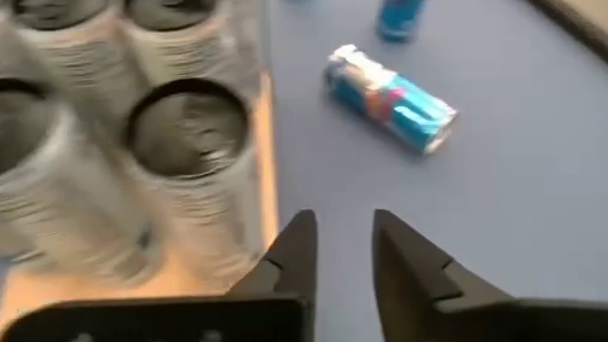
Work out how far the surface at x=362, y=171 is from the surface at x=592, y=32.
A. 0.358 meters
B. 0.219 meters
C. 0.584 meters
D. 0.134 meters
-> A
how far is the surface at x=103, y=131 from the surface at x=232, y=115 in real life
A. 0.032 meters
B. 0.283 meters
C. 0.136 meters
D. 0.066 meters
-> C
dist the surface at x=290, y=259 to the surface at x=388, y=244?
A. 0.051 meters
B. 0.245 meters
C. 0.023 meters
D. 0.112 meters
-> C
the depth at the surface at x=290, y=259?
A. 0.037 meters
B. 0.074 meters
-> B
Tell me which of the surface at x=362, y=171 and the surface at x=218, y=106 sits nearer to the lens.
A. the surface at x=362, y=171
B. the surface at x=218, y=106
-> B
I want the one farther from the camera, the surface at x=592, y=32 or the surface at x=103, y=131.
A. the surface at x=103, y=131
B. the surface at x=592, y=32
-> B
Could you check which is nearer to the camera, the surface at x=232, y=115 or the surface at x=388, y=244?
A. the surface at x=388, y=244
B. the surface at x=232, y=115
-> A
